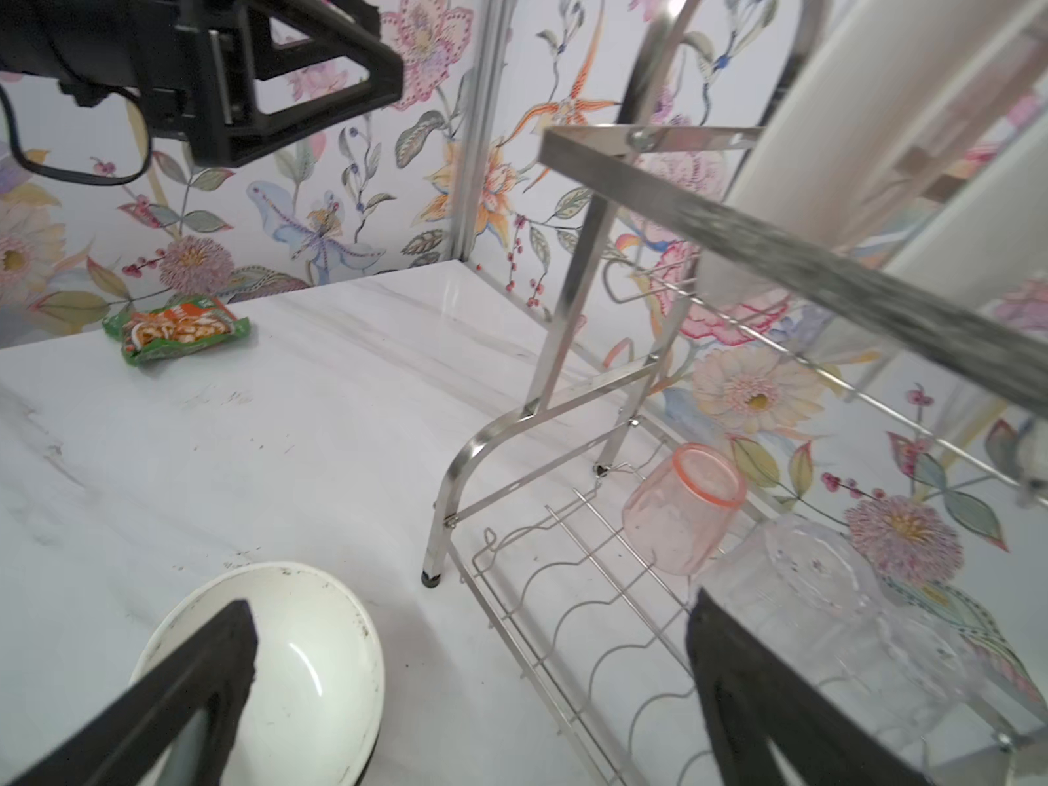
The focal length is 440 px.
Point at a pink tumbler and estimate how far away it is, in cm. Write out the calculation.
Location: (682, 506)
Endpoints: (642, 557), (730, 459)
Apparent size = sqrt((730 - 642)**2 + (557 - 459)**2) = 132 px
Actual size ~ 10.1 cm
Distance from the camera = focal length * actual size / apparent size = 440 * 10.1 / 132 = 33.7 cm
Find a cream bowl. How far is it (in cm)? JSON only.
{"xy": [291, 667], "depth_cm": 26.7}
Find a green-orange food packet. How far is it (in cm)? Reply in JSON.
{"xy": [174, 329], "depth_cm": 50.2}
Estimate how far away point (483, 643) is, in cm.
34.2
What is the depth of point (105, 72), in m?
0.18
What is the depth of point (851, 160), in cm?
13.1
